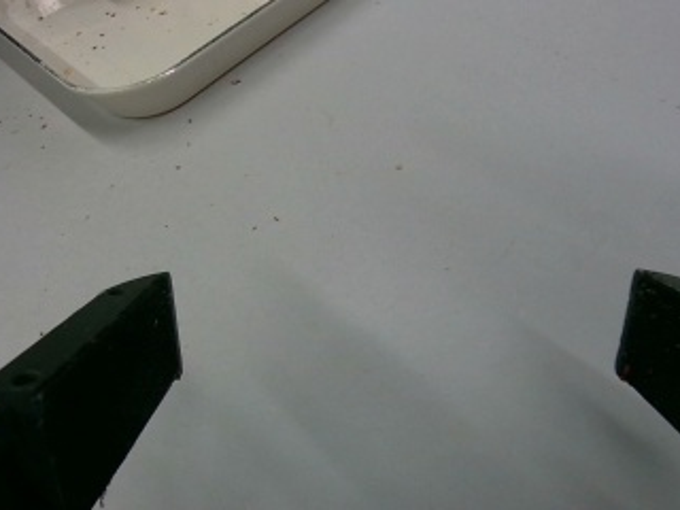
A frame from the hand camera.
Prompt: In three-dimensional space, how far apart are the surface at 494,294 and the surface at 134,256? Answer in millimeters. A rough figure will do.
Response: 109

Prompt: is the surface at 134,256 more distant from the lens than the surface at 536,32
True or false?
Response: False

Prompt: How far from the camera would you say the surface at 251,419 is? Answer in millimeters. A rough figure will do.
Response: 115

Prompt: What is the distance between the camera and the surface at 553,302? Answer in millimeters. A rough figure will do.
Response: 121

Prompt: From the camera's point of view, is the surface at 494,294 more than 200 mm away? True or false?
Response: False

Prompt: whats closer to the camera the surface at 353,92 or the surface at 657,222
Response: surface at 657,222

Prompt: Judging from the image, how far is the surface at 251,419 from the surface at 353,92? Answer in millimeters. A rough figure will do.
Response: 120

